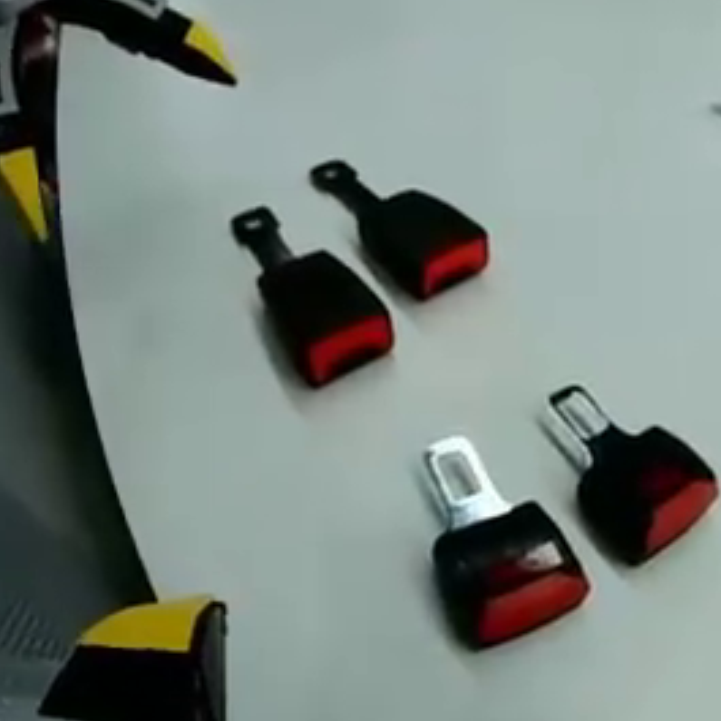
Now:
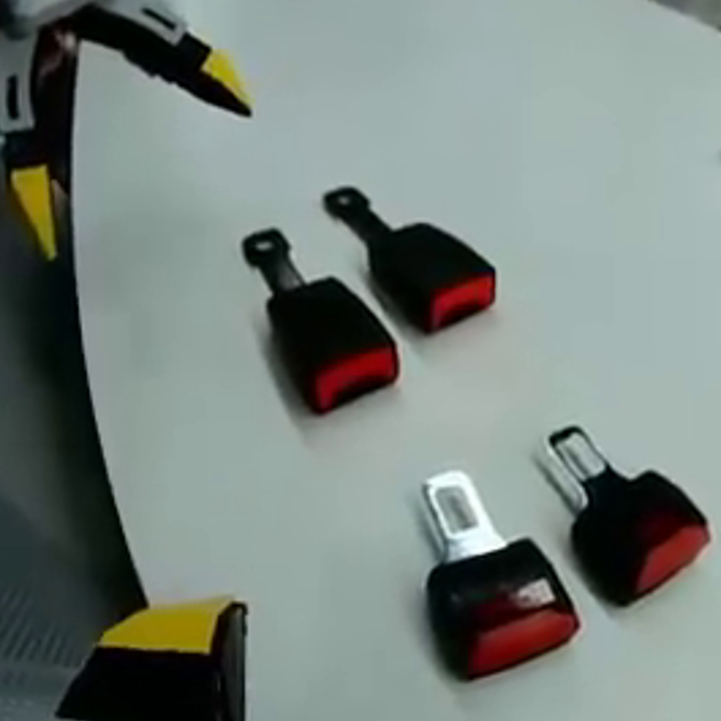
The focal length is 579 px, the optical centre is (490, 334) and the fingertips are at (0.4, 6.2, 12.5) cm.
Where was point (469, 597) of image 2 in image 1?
[476, 564]
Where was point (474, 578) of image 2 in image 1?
[480, 544]
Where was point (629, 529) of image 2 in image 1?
[635, 486]
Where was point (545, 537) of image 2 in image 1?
[551, 499]
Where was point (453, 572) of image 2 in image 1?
[458, 539]
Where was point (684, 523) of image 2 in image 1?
[692, 478]
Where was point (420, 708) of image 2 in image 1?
[431, 680]
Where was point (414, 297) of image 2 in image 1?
[406, 265]
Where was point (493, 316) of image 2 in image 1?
[486, 280]
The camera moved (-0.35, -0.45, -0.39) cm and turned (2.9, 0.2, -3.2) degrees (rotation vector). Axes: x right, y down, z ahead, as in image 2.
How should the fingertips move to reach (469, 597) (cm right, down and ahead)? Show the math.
In image 1: (476, 564)
Lens distortion: too large to triangulate
Depth by eye ~ 20.5 cm
Right of the camera ~ -0.8 cm
Down from the camera ~ 10.0 cm
From the fingertips = (right, down, depth) - fingertips = (-0.8, 10.0, 20.5) - (0.4, 6.2, 12.5) = (-1.2, 3.8, 8.0) cm
Is that point where the fingertips would close? no
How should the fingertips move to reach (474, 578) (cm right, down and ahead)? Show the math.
In image 1: (480, 544)
Lens distortion: too large to triangulate
Depth by eye ~ 21.1 cm
Right of the camera ~ -0.6 cm
Down from the camera ~ 9.5 cm
From the fingertips = (right, down, depth) - fingertips = (-0.6, 9.5, 21.1) - (0.4, 6.2, 12.5) = (-1.0, 3.3, 8.6) cm
Is that point where the fingertips would close? no
